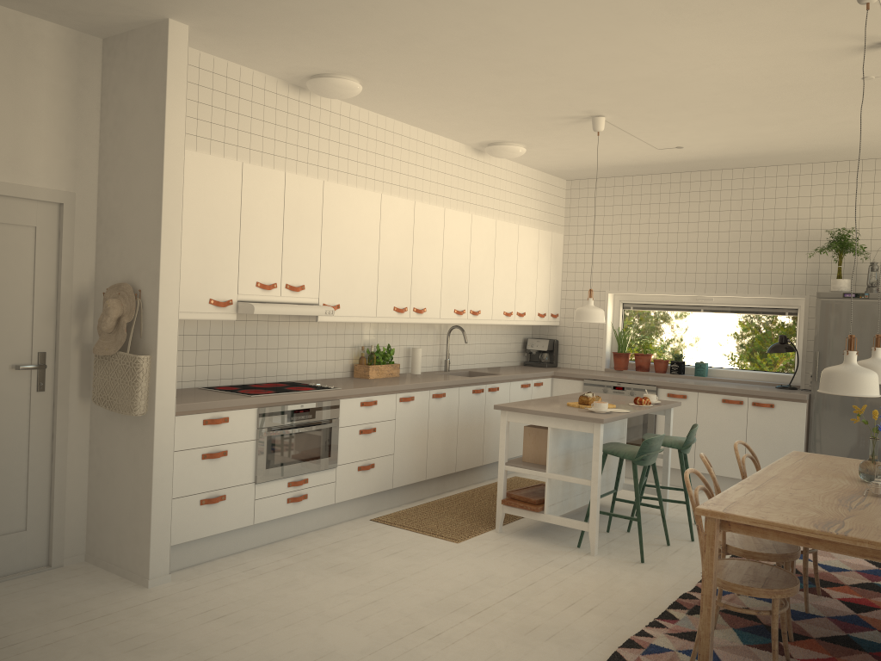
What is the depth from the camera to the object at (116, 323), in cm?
400.7
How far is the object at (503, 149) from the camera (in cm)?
649.0
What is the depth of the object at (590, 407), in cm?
526.7
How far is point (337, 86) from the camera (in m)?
4.762
